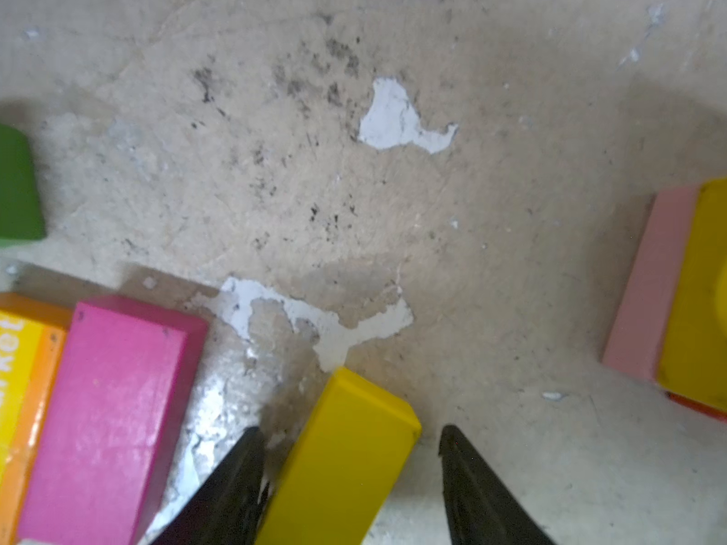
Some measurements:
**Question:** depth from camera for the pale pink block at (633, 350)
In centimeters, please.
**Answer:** The camera is 10 cm from the pale pink block at (633, 350).

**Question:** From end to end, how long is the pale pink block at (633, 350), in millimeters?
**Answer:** My estimate is 59 mm.

